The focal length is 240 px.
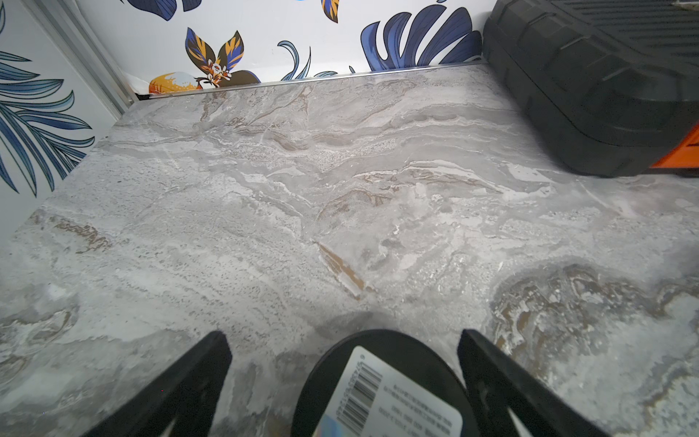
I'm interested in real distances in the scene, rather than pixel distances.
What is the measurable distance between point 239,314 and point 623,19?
40.5 cm

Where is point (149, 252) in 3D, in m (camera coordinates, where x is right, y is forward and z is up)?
(-0.156, 0.196, -0.034)

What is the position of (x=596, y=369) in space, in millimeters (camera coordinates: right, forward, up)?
(133, 129, -80)

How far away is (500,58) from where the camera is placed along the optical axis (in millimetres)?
309

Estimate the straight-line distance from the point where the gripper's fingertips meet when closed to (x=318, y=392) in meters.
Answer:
0.04

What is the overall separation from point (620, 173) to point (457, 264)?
16.3 cm

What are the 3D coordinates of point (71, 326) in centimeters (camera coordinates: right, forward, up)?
(-18.2, 16.3, -7.5)

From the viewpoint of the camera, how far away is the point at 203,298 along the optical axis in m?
0.17

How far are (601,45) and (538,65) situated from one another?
1.83 inches

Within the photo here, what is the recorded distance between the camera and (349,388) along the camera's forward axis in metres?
0.11

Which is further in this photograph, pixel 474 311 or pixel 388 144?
pixel 388 144

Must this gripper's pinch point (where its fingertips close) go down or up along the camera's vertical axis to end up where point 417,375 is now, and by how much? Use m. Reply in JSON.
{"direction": "down", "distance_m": 0.024}

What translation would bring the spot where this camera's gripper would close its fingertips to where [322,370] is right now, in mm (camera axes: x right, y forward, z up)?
(-11, 24, -24)

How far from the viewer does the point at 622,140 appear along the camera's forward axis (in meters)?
0.18

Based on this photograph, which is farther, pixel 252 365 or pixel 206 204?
pixel 206 204

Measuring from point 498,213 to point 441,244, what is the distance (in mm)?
57

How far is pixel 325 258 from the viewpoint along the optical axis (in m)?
0.18

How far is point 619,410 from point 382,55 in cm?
43.2

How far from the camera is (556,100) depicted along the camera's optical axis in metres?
0.22

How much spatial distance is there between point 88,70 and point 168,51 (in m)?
0.10

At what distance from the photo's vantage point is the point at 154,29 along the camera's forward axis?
0.35m

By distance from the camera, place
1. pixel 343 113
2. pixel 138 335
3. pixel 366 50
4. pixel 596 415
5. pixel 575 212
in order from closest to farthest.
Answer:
1. pixel 596 415
2. pixel 138 335
3. pixel 575 212
4. pixel 343 113
5. pixel 366 50

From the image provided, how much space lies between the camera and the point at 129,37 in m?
0.35

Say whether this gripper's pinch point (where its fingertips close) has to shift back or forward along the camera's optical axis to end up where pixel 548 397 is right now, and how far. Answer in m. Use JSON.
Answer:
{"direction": "back", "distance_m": 0.033}

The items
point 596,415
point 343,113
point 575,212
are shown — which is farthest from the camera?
point 343,113

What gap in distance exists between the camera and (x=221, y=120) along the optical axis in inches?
12.40
